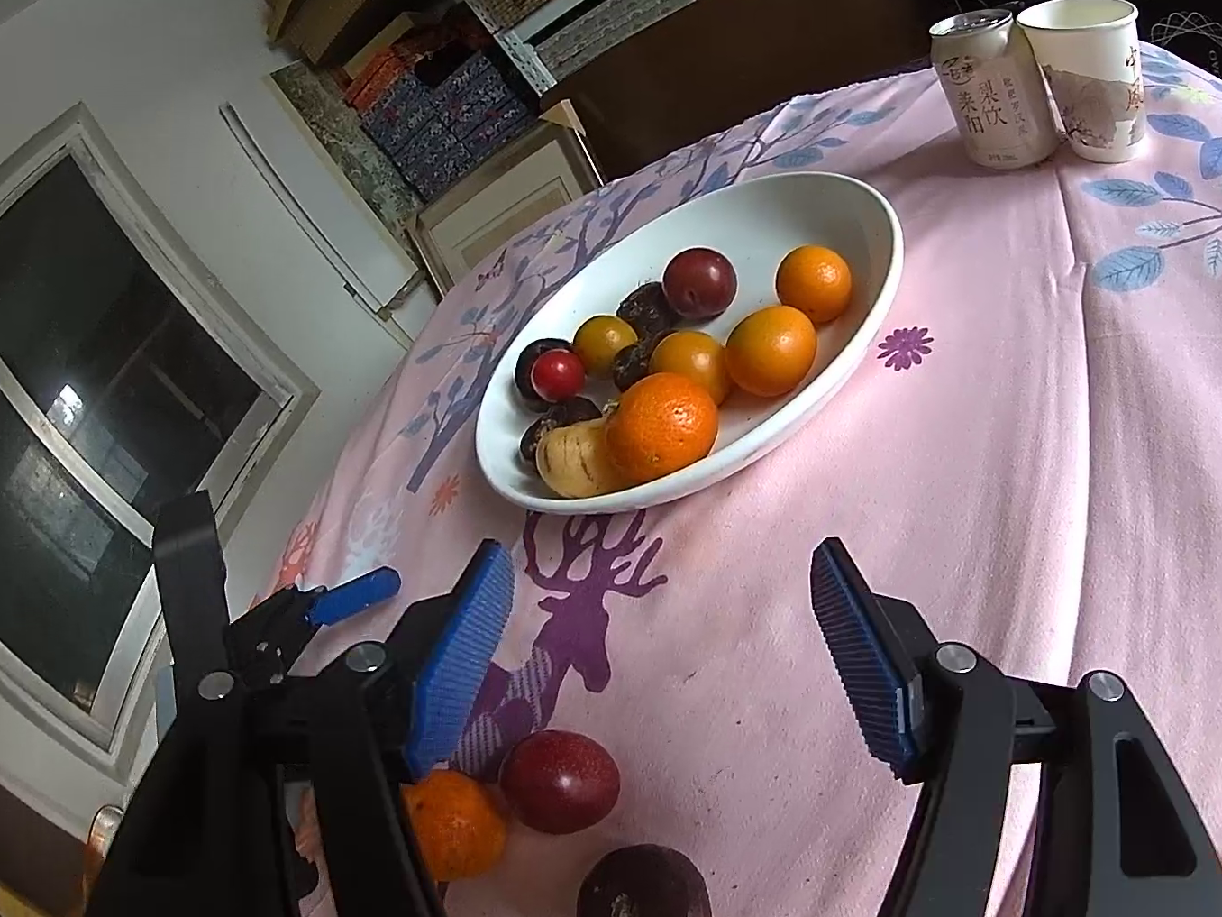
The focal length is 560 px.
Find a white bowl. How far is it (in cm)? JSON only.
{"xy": [752, 221], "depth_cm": 34.8}
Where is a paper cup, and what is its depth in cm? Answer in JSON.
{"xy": [1093, 114], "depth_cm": 19.6}
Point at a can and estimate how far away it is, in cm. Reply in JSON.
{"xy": [983, 58], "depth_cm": 21.8}
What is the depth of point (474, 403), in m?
0.435
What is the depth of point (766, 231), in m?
0.339
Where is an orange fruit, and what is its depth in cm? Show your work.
Position in the image: (773, 347)
Opposite edges: (749, 392), (792, 307)
Size in the image = sqrt((792 - 749)^2 + (392 - 307)^2) = 95 px
Physical size ≈ 3.9 cm
Depth = focal length * physical size / size in the image = 560 * 3.9 / 95 = 23.0 cm
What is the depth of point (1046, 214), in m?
0.220
